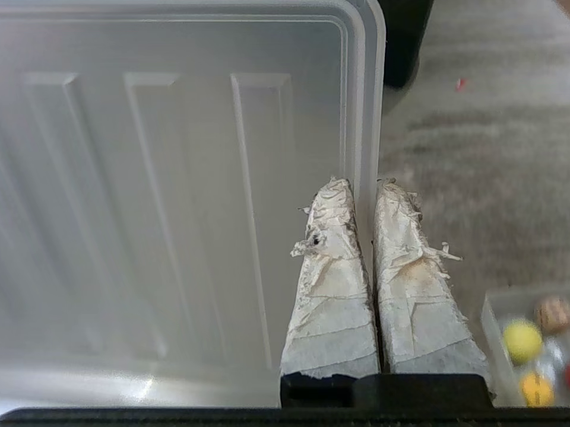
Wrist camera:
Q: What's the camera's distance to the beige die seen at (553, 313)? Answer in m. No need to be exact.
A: 0.68m
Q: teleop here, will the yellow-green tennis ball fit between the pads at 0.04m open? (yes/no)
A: no
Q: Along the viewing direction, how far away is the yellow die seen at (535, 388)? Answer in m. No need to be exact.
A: 0.61m
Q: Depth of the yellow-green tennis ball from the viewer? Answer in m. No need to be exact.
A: 0.65m
